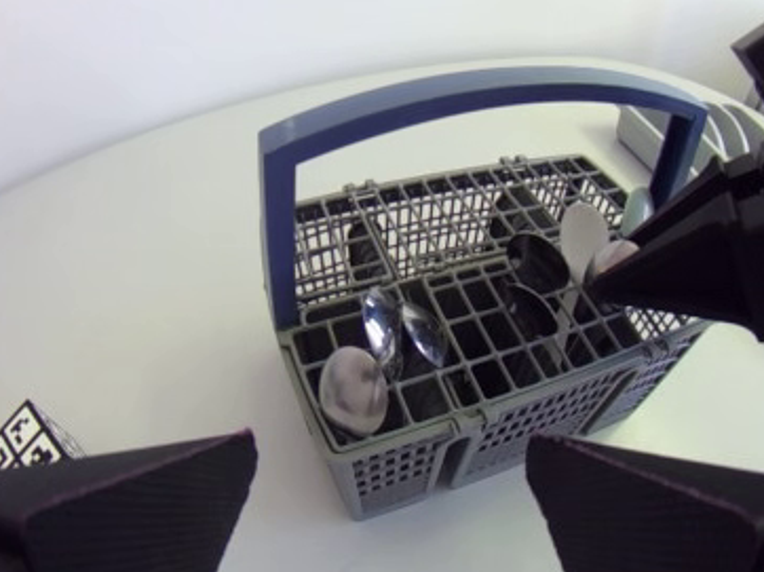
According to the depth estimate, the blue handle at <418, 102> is 5.4 in from the camera.
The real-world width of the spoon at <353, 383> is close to 1.0 in.
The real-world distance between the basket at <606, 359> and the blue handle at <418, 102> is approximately 5.3 in.
